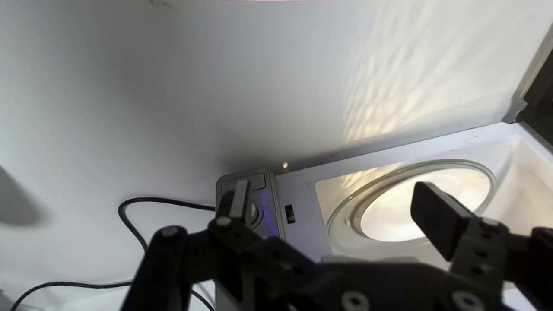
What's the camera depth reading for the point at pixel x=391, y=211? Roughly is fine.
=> Looks like 46 cm.
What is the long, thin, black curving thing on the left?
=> It looks like a black cable.
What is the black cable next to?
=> The black cable is next to the grey box-like device, against the pale surface.
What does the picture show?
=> A black gripper is in front of a pale wall, a grey box-like device with a black cable, and a white recessed area holding a bright round object with a grey rim.
